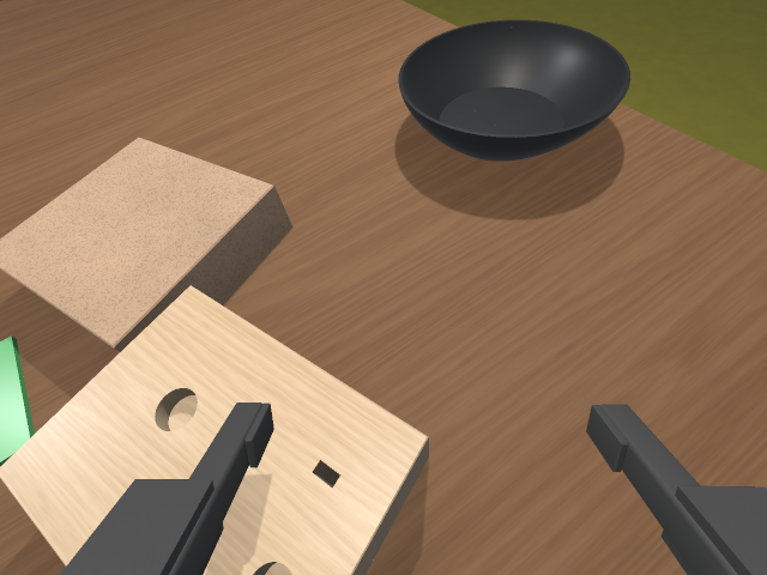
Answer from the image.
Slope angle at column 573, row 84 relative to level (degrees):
48
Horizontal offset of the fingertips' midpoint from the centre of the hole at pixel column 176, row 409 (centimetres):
10.3
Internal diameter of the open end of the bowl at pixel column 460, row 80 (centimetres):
15.0
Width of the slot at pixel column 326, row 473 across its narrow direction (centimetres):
0.5
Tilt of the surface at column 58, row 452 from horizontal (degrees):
0
